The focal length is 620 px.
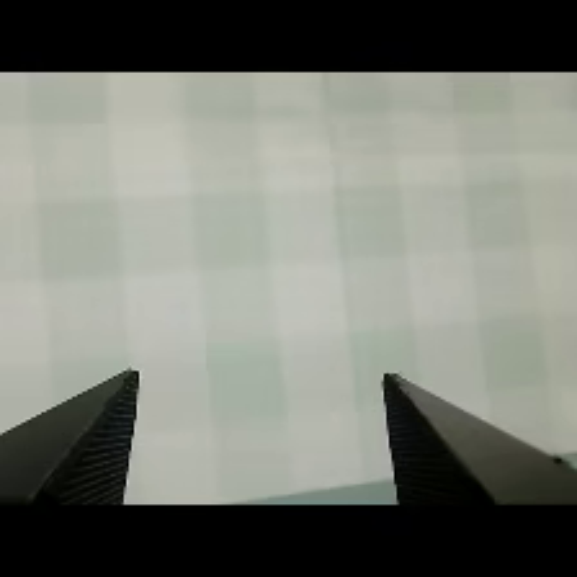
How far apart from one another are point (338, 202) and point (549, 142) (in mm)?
142

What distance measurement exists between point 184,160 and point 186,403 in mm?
130

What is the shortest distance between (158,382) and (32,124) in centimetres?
14.9

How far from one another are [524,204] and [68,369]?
0.278m

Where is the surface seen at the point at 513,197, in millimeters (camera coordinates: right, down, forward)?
(147, -61, 372)

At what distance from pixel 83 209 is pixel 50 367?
3.25 inches

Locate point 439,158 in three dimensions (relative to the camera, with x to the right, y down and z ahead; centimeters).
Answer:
(10.0, -8.3, 36.4)

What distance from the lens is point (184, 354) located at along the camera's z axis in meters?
0.325

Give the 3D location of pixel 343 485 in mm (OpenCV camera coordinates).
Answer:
(40, 101, 334)

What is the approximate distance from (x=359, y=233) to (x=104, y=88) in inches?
6.27

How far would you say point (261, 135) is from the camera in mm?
344

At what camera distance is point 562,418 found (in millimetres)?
363

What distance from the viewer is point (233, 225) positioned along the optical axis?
337 mm

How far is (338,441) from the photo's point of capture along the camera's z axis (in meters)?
0.336

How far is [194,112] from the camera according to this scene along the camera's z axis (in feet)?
1.111

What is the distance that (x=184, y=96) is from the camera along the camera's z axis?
1.110 ft

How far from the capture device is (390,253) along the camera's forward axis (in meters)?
0.353

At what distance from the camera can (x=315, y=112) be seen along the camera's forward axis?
1.153 feet
